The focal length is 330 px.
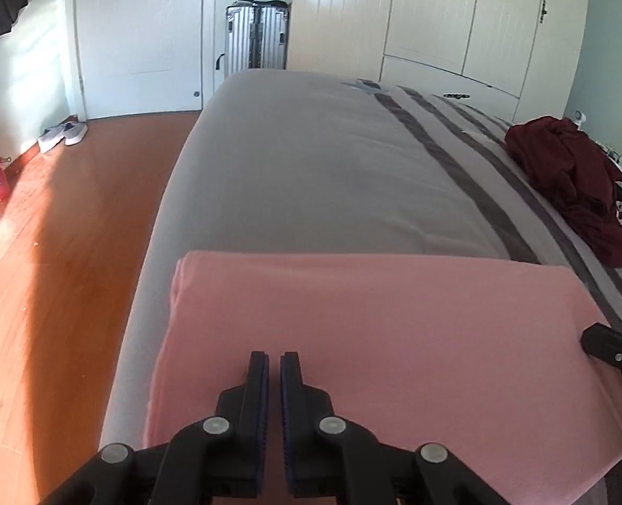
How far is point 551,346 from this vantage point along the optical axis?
0.17 meters

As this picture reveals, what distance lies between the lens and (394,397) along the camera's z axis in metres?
0.13

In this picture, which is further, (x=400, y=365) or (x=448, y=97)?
(x=448, y=97)

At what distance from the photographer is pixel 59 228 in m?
0.85

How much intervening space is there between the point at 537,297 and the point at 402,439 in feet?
0.52

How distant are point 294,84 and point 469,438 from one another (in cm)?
60.3

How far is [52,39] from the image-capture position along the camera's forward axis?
1.10 meters

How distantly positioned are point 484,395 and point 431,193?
0.22 metres

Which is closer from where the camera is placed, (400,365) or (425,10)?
(400,365)

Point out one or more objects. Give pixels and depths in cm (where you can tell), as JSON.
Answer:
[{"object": "crumpled maroon garment", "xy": [575, 182]}, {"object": "pink garment", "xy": [379, 330], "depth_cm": 15.7}, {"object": "silver suitcase", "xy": [257, 35], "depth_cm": 115.0}, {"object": "bed", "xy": [310, 166], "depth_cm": 30.8}, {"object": "wooden floor", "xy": [17, 299], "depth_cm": 61.9}]

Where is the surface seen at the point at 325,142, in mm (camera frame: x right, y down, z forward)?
(18, -126, 360)

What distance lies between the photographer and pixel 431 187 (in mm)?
321

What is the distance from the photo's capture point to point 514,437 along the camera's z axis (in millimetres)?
121

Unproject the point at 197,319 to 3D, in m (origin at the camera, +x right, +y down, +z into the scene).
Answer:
(-0.051, 0.030, 0.138)

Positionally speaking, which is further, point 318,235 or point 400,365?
point 318,235

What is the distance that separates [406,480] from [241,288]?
0.12 metres

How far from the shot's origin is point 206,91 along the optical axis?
5.427ft

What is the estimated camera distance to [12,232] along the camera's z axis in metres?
0.80
